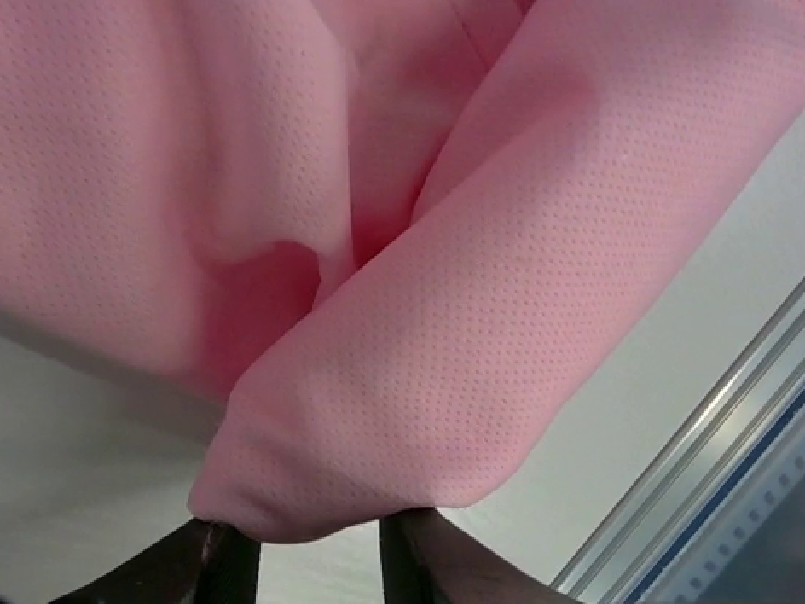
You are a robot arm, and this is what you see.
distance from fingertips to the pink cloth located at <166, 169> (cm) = 7
